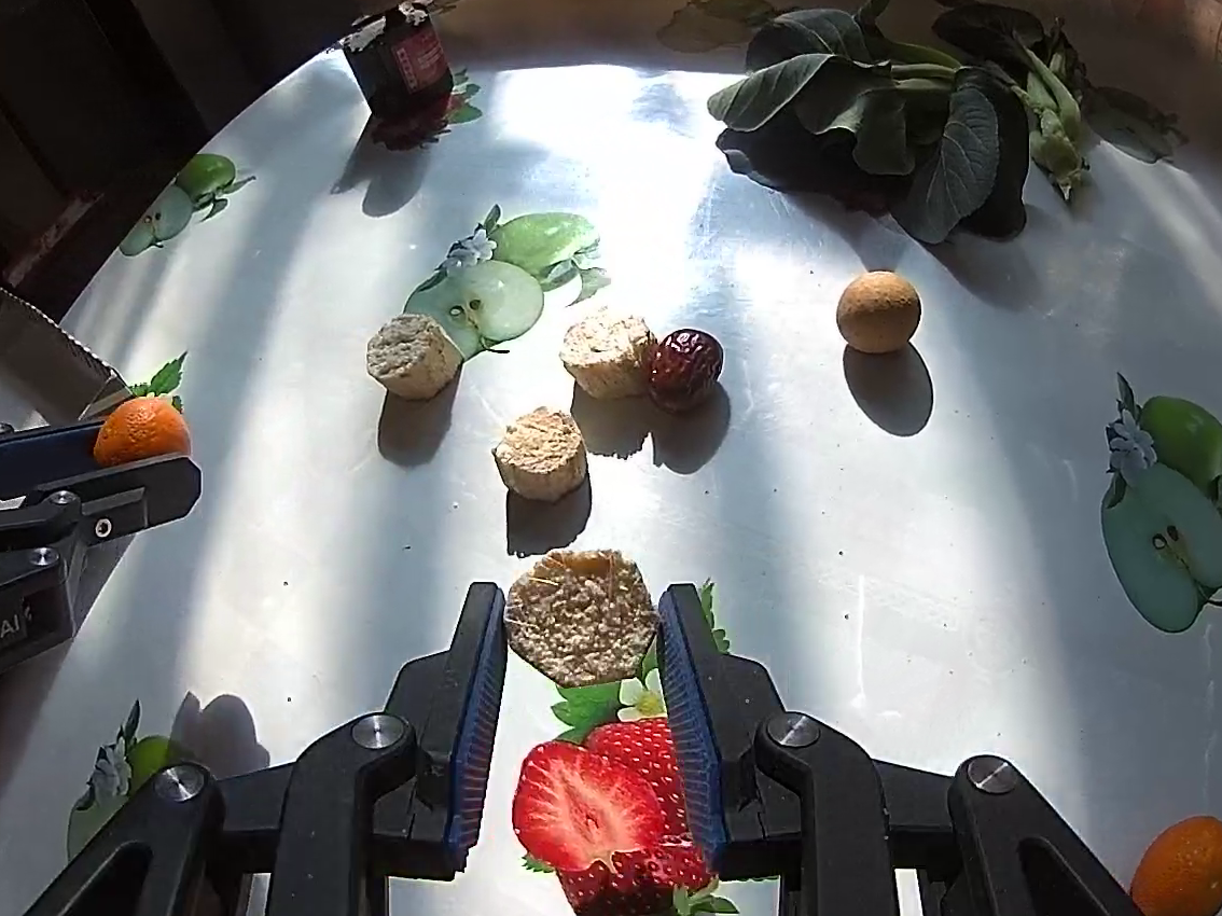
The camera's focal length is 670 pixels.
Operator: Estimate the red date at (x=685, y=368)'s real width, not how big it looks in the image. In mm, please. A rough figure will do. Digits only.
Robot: 22
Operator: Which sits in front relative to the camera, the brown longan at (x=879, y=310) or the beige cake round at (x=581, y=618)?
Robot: beige cake round
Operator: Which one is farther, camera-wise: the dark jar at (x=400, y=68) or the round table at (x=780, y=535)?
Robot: dark jar
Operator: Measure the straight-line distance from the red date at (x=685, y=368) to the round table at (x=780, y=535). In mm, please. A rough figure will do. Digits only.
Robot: 57
